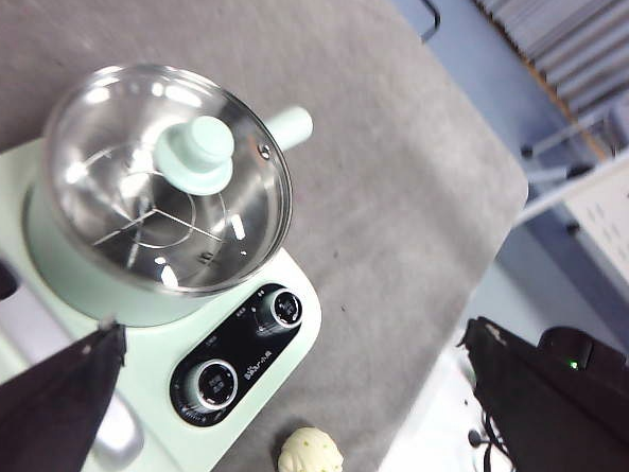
(1) Along the gripper's axis, how far is the knob at pixel (x=210, y=387) ahead of the jaws?
Solution: Looks like 161 mm.
(2) How much should the hand move up or down, in its own frame, to line up with the knob at pixel (x=210, y=387)?
Solution: It's 150 mm down.
(3) How far laterally do the gripper fingers have to travel to be aligned with the knob at pixel (x=210, y=387)?
Solution: 60 mm left, more or less.
